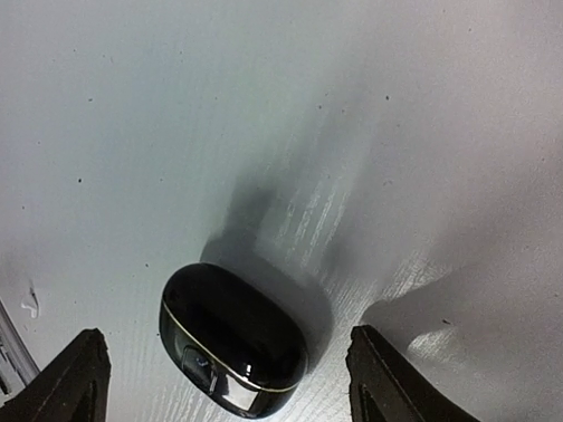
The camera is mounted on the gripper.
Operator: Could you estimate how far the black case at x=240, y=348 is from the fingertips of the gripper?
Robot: About 0.5 centimeters.
